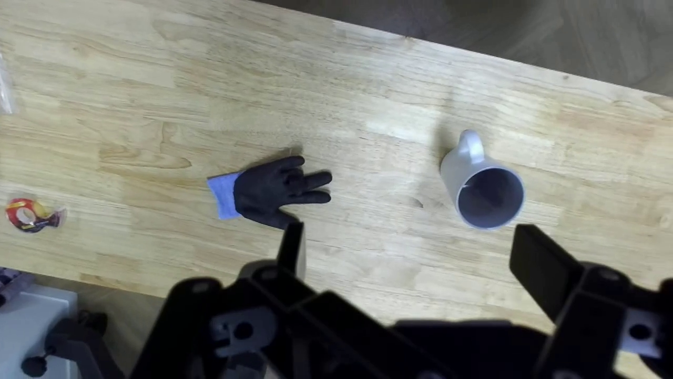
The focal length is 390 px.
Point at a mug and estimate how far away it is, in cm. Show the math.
Pixel: (485, 186)
Edge pixels: (447, 153), (512, 219)
Apparent size = sqrt((512 - 447)^2 + (219 - 153)^2) = 93 px
Real size ≈ 13.0 cm
Distance = focal length * real size / apparent size = 390 * 13.0 / 93 = 54.5 cm
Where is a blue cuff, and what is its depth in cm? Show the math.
Pixel: (221, 183)
Edge pixels: (224, 175), (232, 217)
Apparent size = sqrt((232 - 224)^2 + (217 - 175)^2) = 43 px
Real size ≈ 7.2 cm
Distance = focal length * real size / apparent size = 390 * 7.2 / 43 = 65.3 cm
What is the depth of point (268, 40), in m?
0.534
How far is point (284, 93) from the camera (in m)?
0.560
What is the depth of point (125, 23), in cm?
53.2
